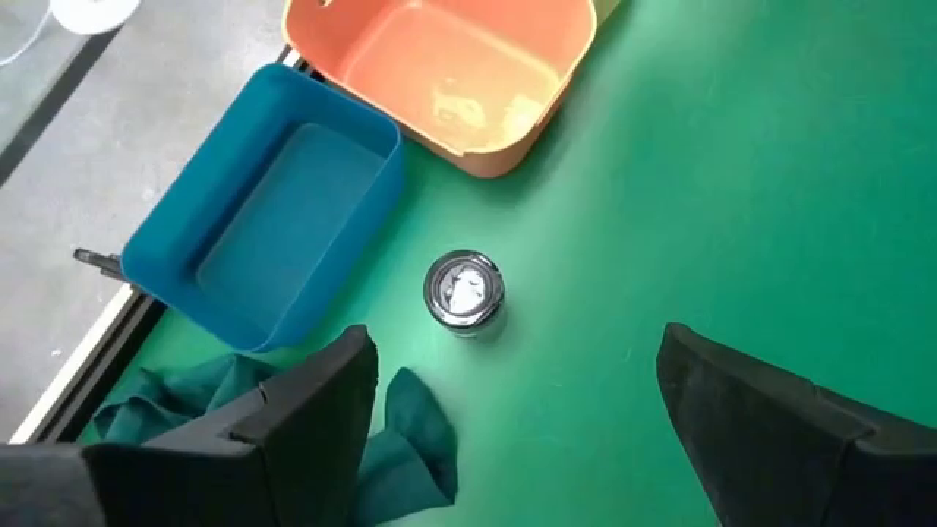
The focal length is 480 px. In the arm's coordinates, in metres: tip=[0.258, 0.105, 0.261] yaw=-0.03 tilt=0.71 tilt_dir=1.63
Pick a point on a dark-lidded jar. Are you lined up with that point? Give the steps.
Dark-lidded jar: pixel (464, 290)
Going straight down, the gripper lands at: (513, 414)
Error right in the image: about -0.025 m
Error up in the image: about 0.058 m
Image right, in the arm's axes = (cos(yaw), sin(yaw)) = (cos(-0.03), sin(-0.03)) = (1.000, -0.030)
Image up, in the arm's axes = (-sin(yaw), cos(yaw)) = (0.030, 1.000)
Move = error right * image right + error up * image up = -0.025 * (1.000, -0.030) + 0.058 * (0.030, 1.000) = (-0.023, 0.059) m
Goal = tip + move = (0.258, 0.105) + (-0.023, 0.059) = (0.235, 0.164) m
Distance to move = sqrt((-0.023)^2 + 0.059^2) = 0.063 m
Lined up (within 0.02 m)? 0.063 >= 0.02, so no
